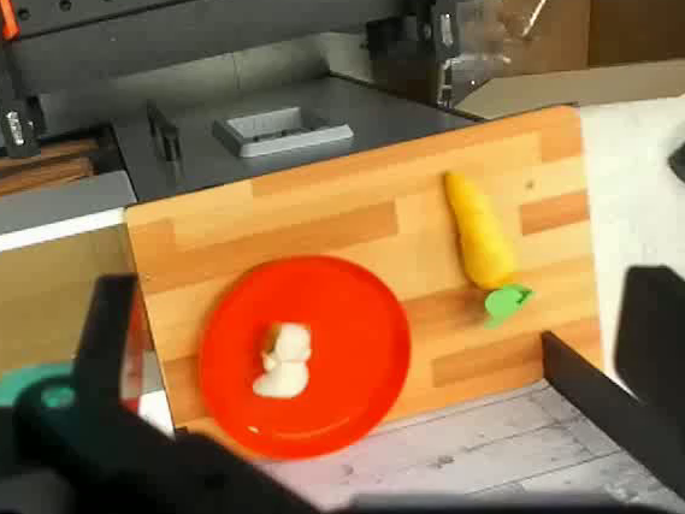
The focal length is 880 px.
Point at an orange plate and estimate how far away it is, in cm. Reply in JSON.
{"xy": [322, 293], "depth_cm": 74.8}
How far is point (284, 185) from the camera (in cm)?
72.4
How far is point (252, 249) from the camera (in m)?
0.733
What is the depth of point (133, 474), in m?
0.091
